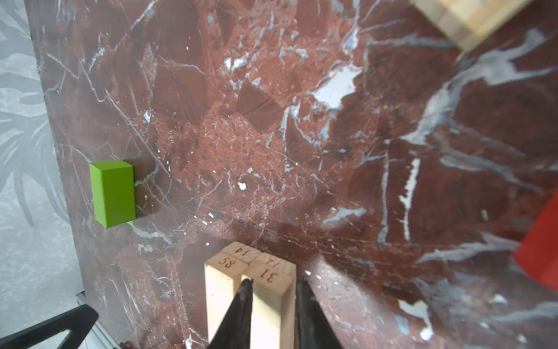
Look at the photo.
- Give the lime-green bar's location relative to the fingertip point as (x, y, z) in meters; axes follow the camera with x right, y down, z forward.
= [-0.162, -0.053, 0.105]
